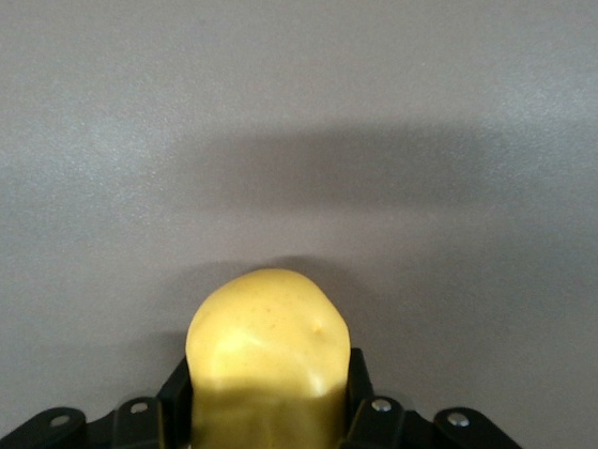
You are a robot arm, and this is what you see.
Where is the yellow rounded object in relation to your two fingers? Between them
In terms of depth, which comes first from the camera: the spot at [210, 249] or the potato at [265, 367]? Reply in plain English. The potato at [265, 367] is closer.
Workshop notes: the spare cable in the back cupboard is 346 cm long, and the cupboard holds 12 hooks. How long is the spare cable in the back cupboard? The spare cable is 346 cm long.
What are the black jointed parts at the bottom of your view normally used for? Gripping and holding objects
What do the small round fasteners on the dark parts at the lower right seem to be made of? Metal
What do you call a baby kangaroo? A joey
